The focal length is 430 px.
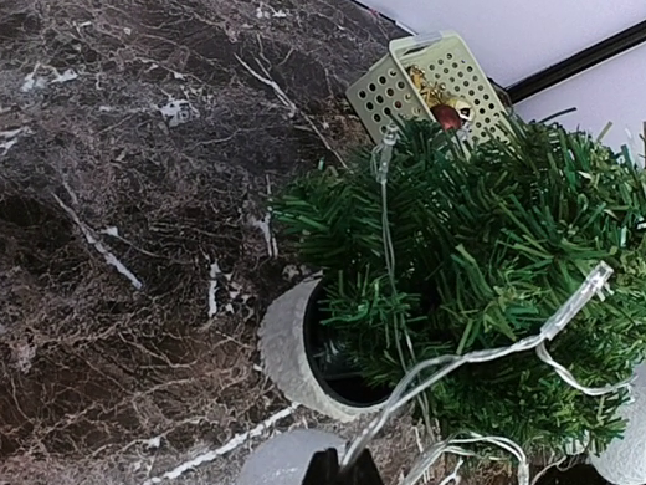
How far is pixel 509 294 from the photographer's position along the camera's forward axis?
13.5cm

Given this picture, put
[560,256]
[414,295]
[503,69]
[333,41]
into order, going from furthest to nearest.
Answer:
[503,69] > [333,41] > [414,295] > [560,256]

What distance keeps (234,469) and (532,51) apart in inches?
33.62

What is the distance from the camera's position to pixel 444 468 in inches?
15.46

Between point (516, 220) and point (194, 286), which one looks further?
point (194, 286)

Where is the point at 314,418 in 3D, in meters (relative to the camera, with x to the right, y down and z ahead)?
(-0.007, 0.138, 0.317)

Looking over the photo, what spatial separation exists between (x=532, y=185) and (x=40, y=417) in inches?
10.92

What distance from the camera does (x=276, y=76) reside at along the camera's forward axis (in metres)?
0.392

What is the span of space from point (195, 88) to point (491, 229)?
277 mm

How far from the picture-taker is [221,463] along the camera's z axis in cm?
26.1

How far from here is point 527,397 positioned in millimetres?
143

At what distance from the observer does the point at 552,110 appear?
2.654 feet

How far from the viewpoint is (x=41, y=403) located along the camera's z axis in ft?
0.658

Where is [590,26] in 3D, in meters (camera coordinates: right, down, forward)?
(0.515, -0.416, 0.636)

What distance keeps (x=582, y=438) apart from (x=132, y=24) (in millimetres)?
410

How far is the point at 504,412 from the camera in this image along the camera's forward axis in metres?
0.147

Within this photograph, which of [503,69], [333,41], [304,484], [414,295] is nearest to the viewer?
[304,484]

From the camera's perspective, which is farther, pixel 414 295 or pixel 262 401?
pixel 262 401

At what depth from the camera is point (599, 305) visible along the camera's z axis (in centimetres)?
13.5

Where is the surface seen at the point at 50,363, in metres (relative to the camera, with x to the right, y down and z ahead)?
(-0.163, 0.072, 0.211)

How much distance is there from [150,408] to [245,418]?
2.74 inches

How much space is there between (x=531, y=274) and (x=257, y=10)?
393mm

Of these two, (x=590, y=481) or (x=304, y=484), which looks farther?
(x=590, y=481)
